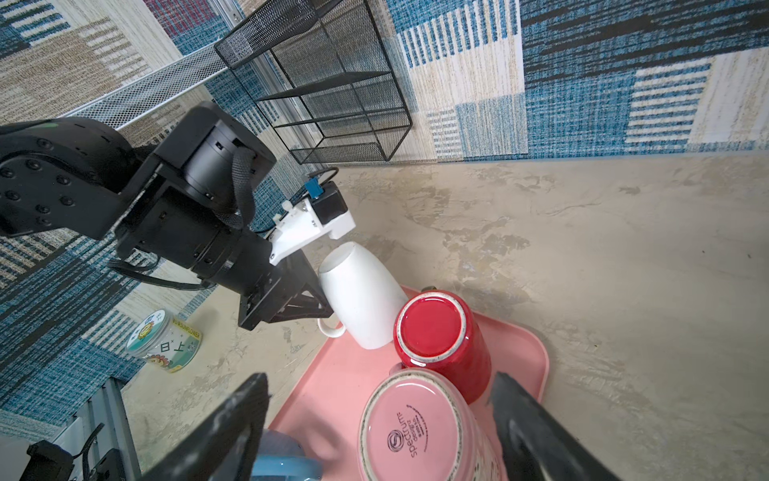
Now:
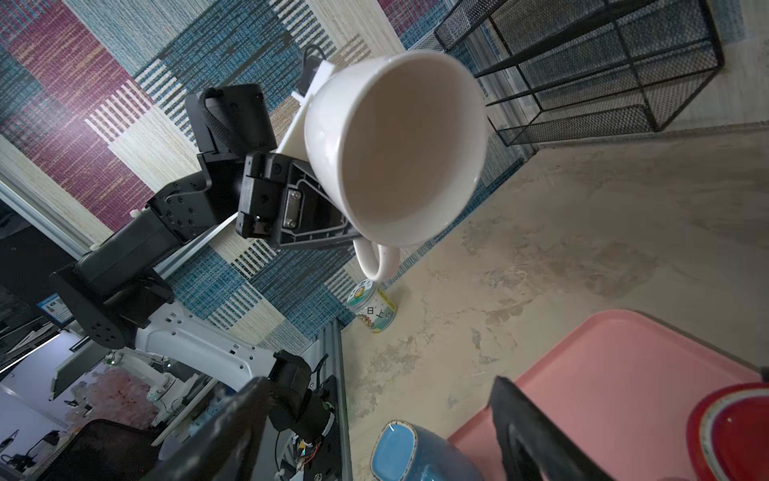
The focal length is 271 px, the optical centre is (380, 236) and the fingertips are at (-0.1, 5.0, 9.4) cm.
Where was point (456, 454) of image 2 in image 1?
[277, 436]
